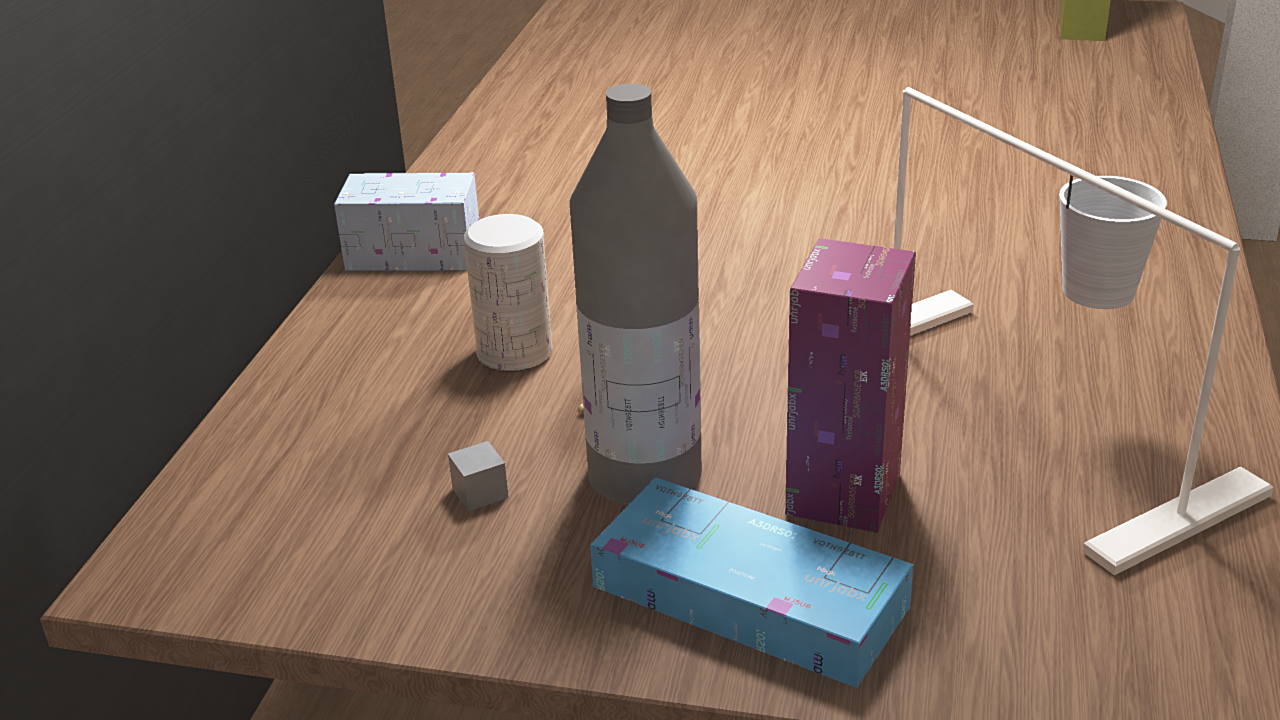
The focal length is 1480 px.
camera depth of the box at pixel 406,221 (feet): 5
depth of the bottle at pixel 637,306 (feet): 3
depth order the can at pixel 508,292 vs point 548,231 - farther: point 548,231
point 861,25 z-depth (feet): 6
